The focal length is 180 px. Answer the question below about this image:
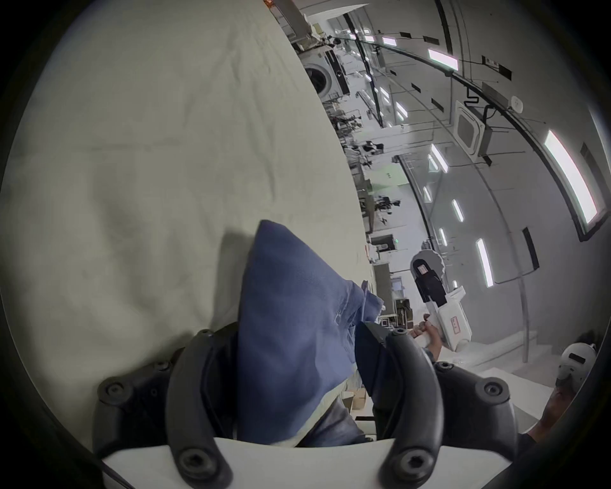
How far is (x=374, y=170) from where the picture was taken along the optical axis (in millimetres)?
5691

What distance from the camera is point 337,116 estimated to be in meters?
7.013

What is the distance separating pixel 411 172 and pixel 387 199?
26.271 ft

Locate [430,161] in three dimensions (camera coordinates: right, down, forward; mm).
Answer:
(7062, -4733, 7956)

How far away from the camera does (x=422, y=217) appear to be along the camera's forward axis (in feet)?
28.327

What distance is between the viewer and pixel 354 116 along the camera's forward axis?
6837mm

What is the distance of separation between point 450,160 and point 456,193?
1.598m

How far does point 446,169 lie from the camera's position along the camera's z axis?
4.062 metres

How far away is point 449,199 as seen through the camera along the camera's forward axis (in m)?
6.990

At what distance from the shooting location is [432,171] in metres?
8.047

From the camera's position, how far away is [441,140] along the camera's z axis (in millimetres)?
5523

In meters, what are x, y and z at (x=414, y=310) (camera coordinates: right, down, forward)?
(6.022, 3.675, 8.436)

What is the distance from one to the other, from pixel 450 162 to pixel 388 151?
3336mm

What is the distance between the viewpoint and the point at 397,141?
6.069 metres

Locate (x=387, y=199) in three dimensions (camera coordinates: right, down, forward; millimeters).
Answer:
(2207, -1218, 4466)
